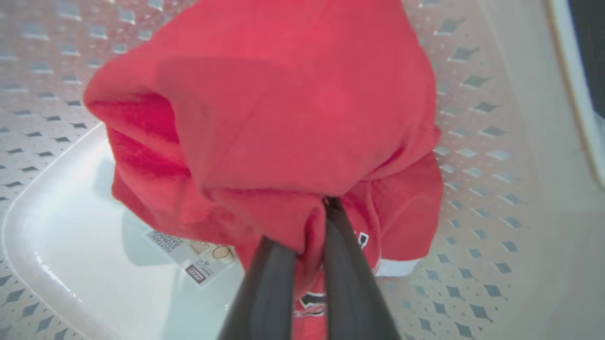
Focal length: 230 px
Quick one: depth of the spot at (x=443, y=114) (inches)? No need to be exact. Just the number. 5
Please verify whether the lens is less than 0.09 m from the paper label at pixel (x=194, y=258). nope
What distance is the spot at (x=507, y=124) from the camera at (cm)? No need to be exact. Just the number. 10
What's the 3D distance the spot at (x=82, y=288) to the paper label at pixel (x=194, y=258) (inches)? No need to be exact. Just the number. 3
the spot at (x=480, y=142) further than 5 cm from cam yep
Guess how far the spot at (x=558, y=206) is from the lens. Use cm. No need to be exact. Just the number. 10
